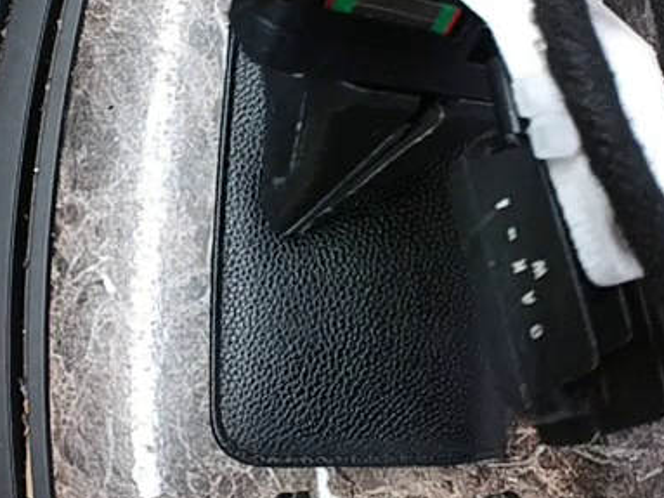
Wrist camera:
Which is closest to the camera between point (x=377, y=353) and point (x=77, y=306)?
point (x=377, y=353)

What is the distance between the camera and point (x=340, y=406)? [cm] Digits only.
18.9

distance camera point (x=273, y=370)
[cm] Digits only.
18.7

